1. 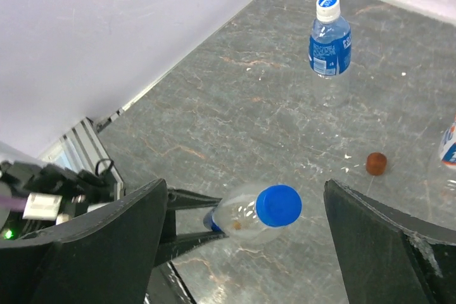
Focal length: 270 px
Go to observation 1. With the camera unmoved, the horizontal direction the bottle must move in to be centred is left.
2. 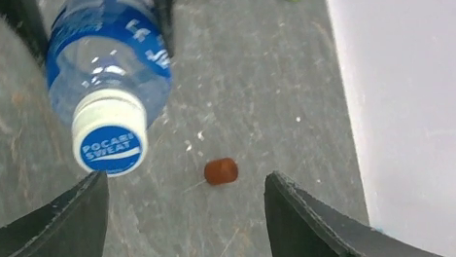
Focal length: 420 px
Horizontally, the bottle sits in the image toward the left.
